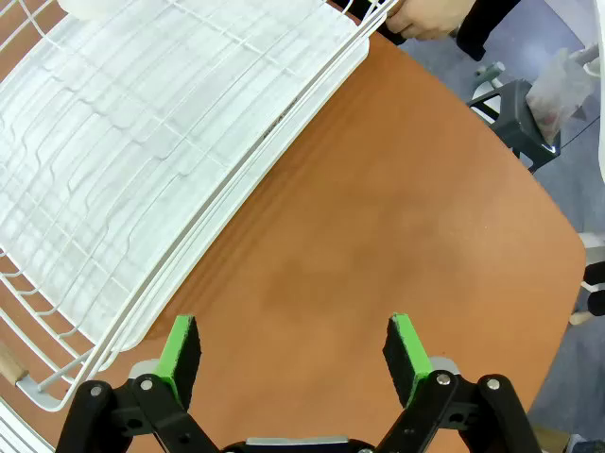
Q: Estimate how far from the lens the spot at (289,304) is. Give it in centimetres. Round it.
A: 30 centimetres
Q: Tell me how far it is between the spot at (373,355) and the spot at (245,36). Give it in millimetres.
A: 352 millimetres
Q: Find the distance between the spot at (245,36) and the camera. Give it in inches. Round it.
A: 13 inches
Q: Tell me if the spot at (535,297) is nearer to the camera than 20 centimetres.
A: Nope
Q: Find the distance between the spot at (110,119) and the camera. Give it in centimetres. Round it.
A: 28 centimetres
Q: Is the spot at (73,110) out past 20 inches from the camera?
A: Nope
